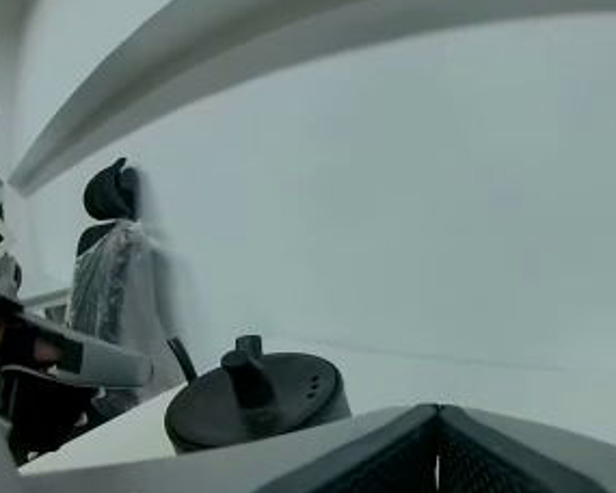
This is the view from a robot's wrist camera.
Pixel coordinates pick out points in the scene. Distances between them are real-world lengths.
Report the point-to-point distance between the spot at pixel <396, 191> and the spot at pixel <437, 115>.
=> 0.136 m
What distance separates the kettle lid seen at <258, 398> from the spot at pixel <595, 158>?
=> 0.462 m
